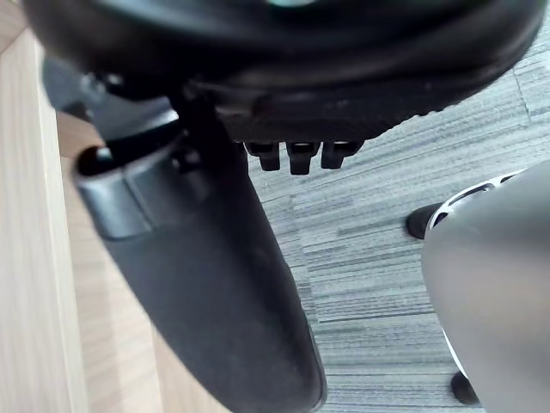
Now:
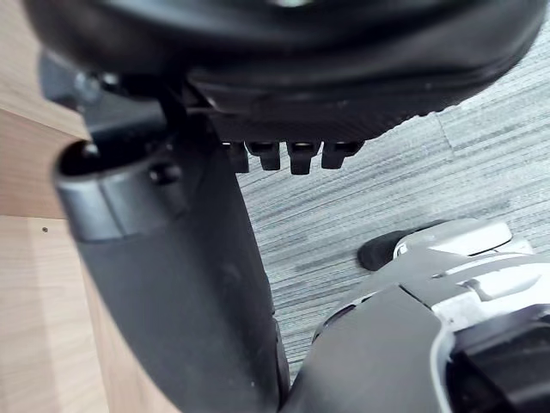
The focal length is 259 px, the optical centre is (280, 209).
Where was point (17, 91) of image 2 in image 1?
hidden
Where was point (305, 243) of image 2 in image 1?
[350, 207]
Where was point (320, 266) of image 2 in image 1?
[364, 231]
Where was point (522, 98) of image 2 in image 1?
out of view
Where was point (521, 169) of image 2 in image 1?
out of view
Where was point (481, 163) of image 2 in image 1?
out of view
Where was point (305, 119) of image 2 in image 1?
on the gripper
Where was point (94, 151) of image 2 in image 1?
on the gripper
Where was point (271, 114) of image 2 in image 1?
on the gripper
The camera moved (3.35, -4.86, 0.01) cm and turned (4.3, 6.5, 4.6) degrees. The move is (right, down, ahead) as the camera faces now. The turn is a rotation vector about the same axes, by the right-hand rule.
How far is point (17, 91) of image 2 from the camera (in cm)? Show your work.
Match in image 1: hidden, so can't triangulate
Estimated depth ≈ 30.8 cm
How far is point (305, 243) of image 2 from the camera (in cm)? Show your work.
Match in image 1: (350, 207)
Lens distortion: small
With the camera's turn undone = (350, 207) rotated by (-4.3, -6.5, -4.6) degrees = (320, 222)
Shift in y = 222 - 243 = -21 px
Pixels from centre = 222 - 209 = 13 px
Depth = (focal length * move down - pixels from centre * move ahead) / shift = (259 * (-4.86) - 13 * 0.01) / (-21) = (-1258.74 - 0.13) / (-21) = -1258.87 / (-21) = 59.9 cm
